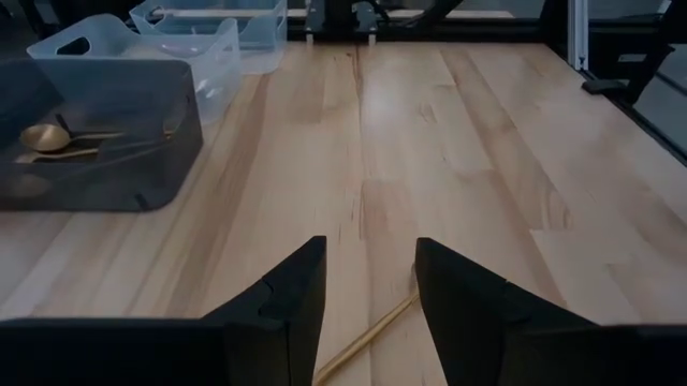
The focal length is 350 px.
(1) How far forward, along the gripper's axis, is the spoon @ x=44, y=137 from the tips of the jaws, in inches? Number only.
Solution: 10.2
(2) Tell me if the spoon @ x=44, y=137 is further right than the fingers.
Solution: No.
